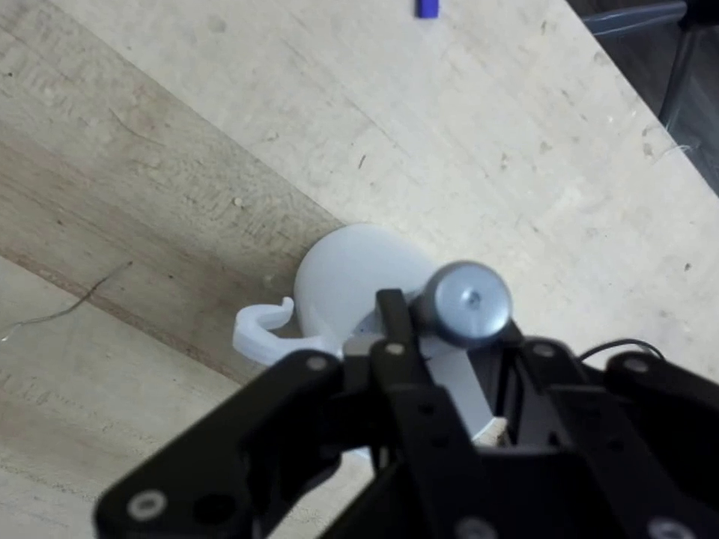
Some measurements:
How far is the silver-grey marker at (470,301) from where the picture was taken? Measured from the camera, the silver-grey marker at (470,301) is 14.2 cm away.
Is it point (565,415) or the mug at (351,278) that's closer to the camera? Of point (565,415) and the mug at (351,278), the shallower in depth is point (565,415).
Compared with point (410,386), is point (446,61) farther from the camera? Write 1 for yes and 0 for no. 1
